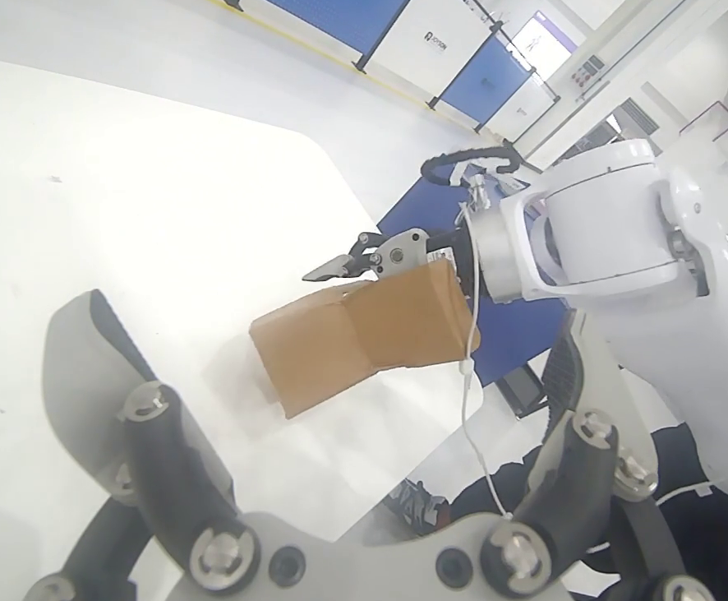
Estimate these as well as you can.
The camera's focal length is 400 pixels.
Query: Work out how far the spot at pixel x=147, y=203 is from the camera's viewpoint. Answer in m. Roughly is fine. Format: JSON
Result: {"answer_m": 0.43}
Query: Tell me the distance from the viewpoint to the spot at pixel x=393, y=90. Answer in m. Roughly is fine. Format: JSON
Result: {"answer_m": 4.23}
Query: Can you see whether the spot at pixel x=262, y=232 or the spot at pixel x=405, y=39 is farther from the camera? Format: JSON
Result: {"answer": "spot at pixel x=405, y=39"}
